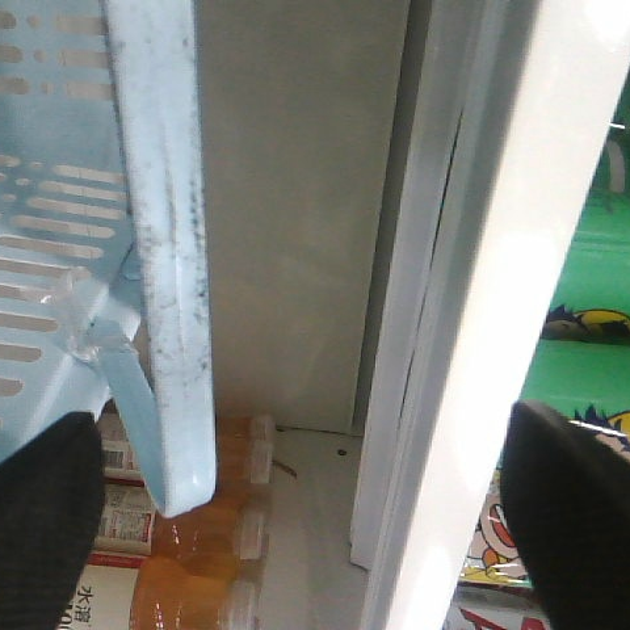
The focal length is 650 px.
The left/right displacement of the light blue slotted plastic basket relative to the tool tip is 121 mm to the left.
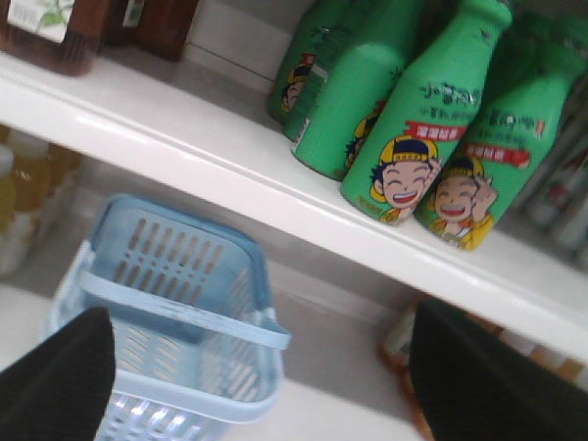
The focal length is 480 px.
The left/right displacement of the pale blue handle relative to the tool tip is 10 mm to the right.
